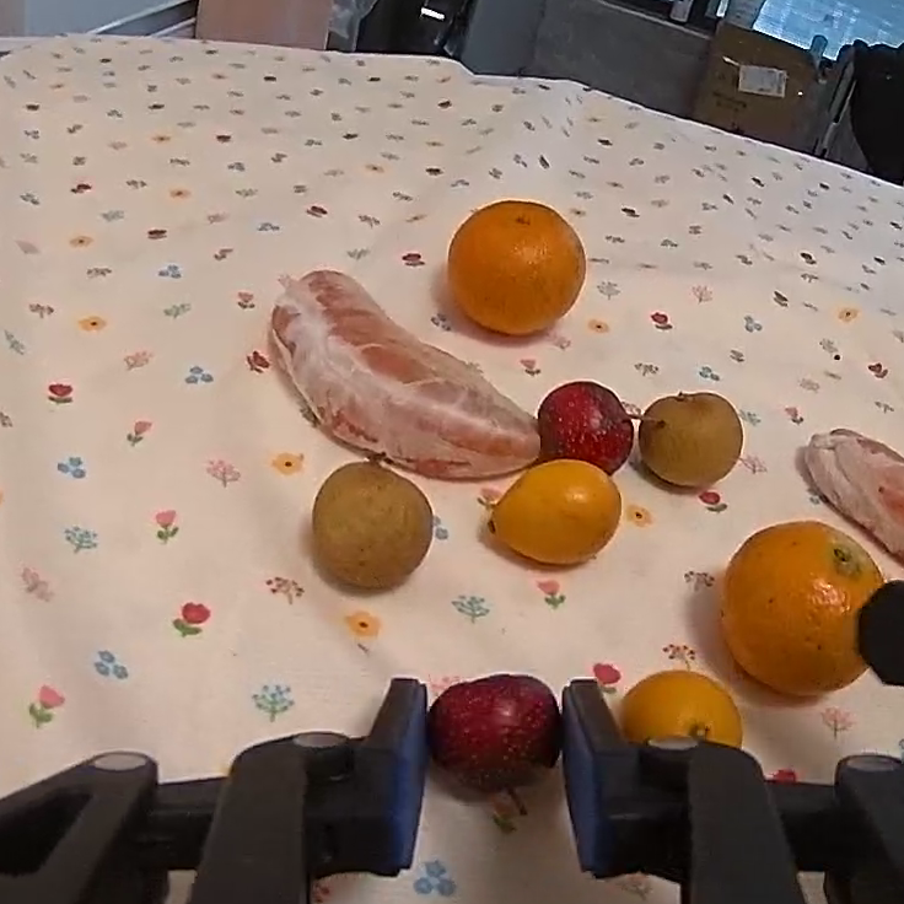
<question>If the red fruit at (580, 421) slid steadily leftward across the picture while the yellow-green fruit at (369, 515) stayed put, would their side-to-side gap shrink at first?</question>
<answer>Yes.</answer>
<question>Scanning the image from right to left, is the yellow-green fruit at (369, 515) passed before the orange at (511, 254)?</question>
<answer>No.</answer>
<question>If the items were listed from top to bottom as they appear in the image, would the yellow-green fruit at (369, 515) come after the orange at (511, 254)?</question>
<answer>Yes.</answer>
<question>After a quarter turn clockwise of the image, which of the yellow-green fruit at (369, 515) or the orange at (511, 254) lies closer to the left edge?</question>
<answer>The yellow-green fruit.</answer>
